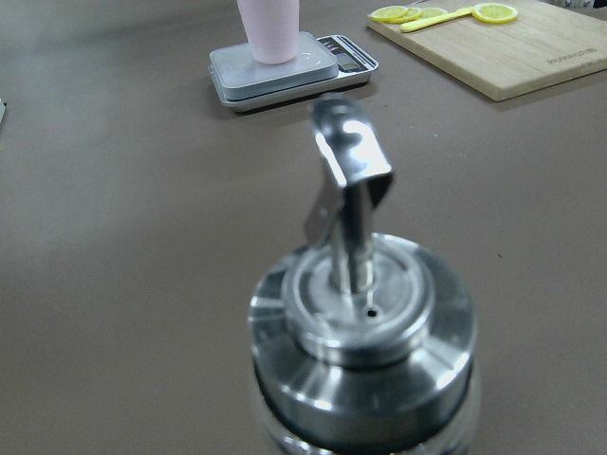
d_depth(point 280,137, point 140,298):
0.155 m
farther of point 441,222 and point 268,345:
Point 441,222
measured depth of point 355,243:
0.086 m
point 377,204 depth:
0.082 m
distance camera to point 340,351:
0.087 m
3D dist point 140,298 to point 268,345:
0.263 m
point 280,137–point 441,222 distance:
0.212 m
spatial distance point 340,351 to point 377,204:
0.030 m
